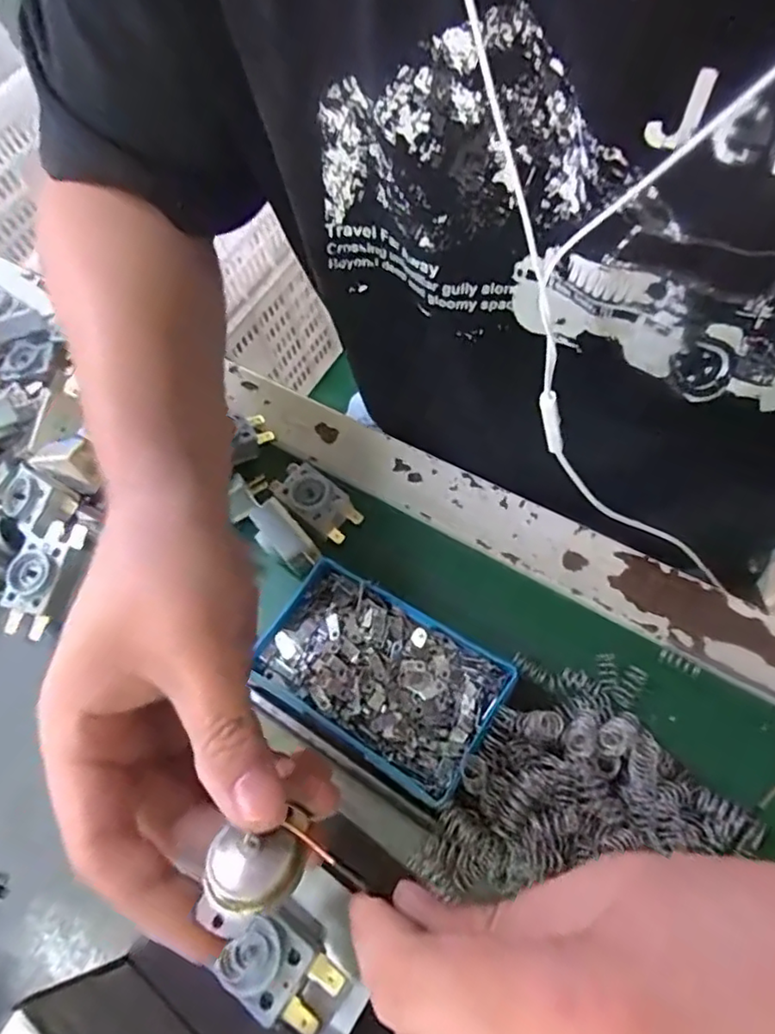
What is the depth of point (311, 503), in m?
0.336
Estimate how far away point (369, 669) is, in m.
0.281
